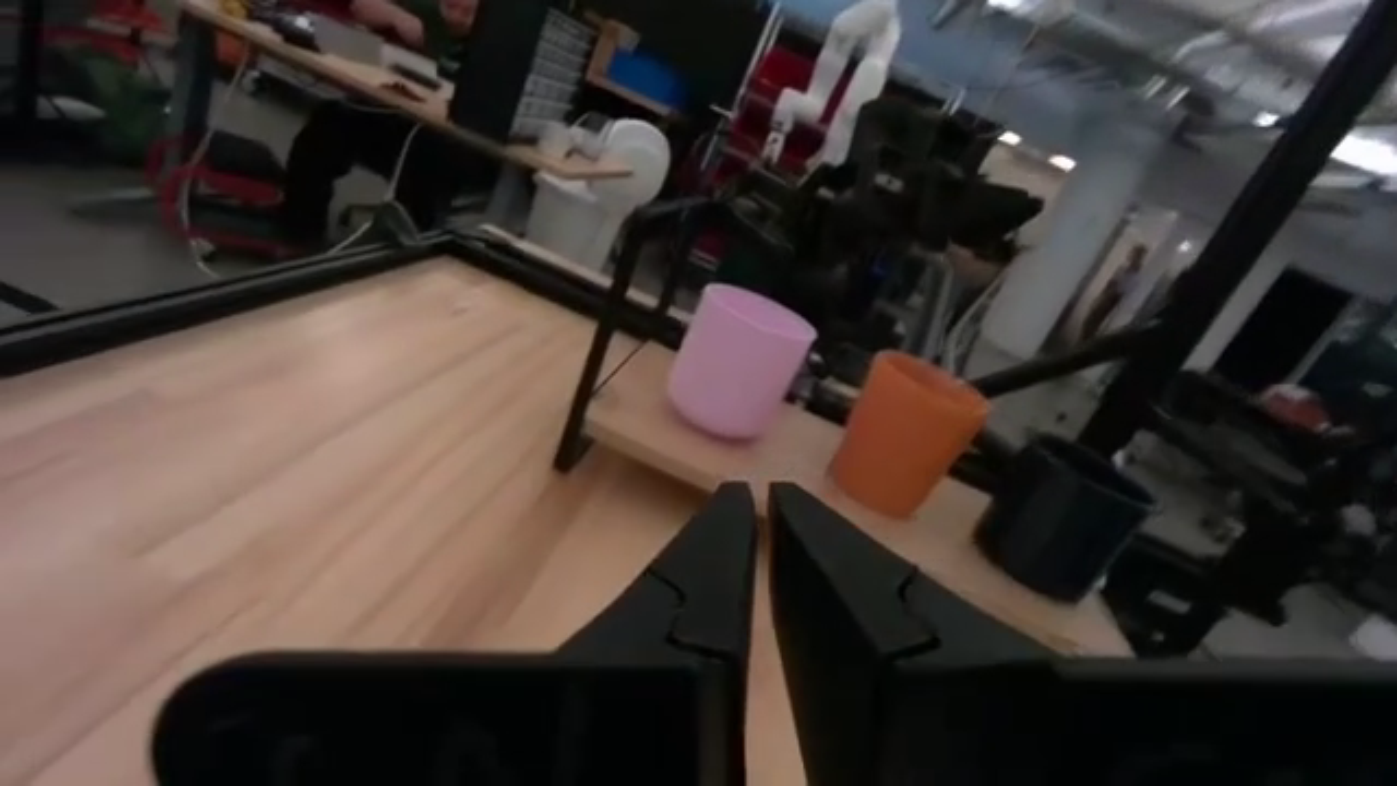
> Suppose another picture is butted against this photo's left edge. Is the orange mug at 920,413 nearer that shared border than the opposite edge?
no
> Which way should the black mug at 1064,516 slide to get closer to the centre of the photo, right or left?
left
